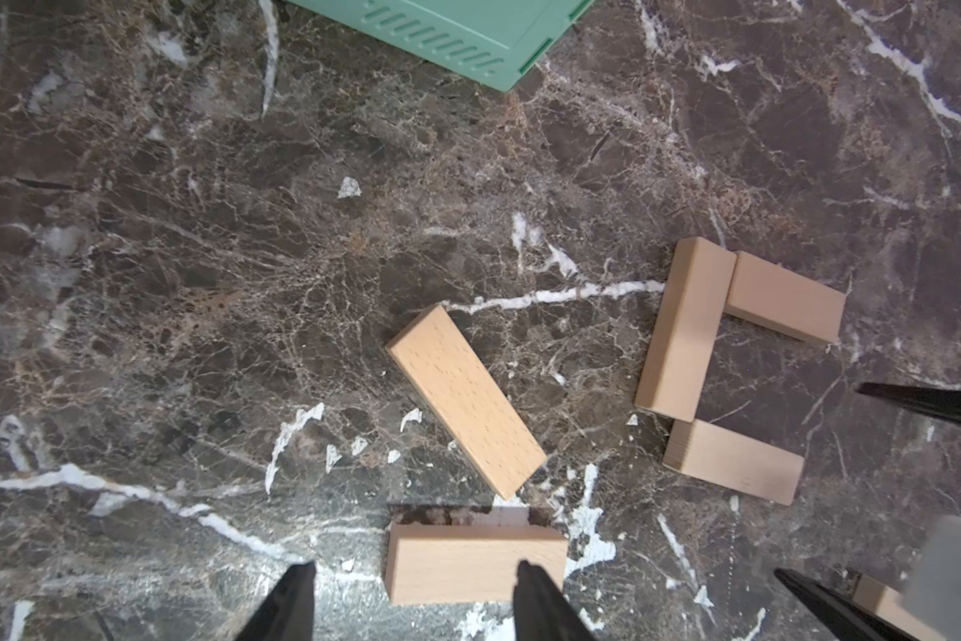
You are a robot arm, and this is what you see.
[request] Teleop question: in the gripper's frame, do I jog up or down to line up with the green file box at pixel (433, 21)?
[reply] Up.
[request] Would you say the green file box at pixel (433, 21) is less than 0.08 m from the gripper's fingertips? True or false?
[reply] False.
